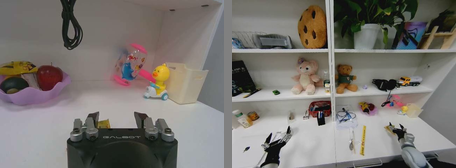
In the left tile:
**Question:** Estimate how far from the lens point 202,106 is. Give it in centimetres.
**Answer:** 47.1 centimeters

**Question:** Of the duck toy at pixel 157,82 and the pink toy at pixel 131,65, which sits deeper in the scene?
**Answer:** the pink toy

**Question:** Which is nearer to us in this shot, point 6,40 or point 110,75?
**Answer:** point 6,40

